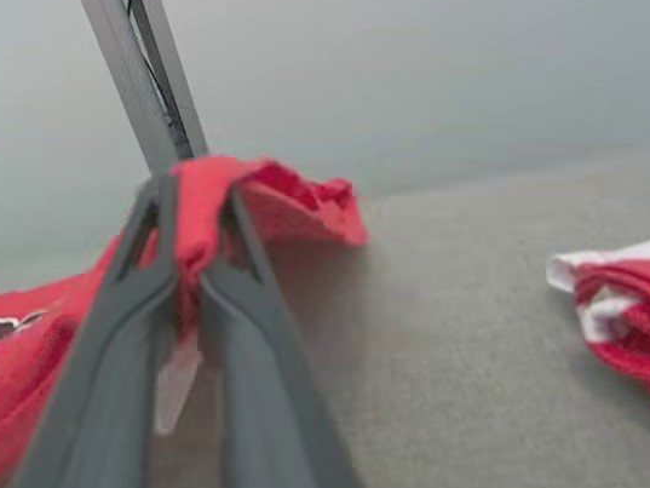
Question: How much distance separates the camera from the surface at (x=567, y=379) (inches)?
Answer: around 9.8 inches

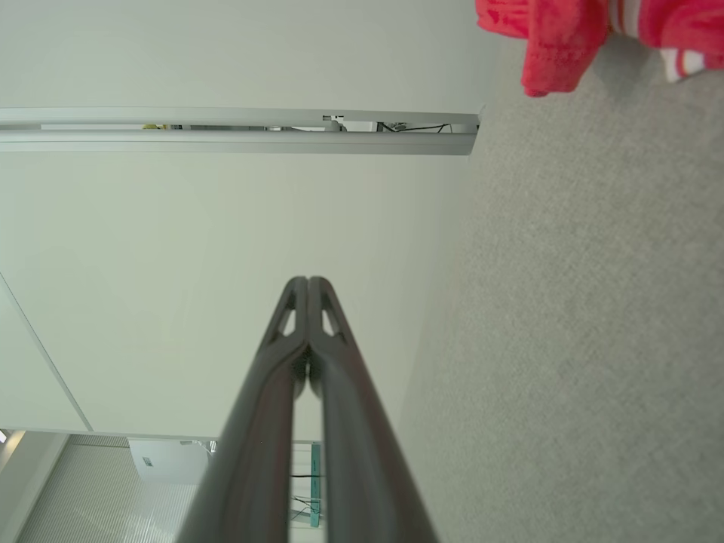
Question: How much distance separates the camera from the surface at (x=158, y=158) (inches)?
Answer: around 25.2 inches

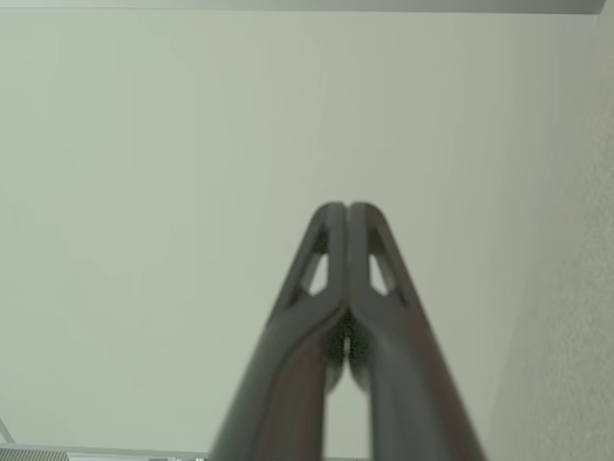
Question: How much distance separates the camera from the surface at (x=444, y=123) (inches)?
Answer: around 28.5 inches

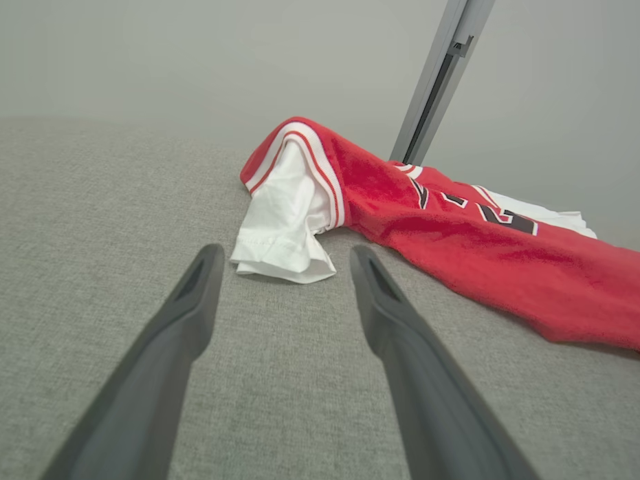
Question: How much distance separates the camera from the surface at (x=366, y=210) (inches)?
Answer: around 9.6 inches

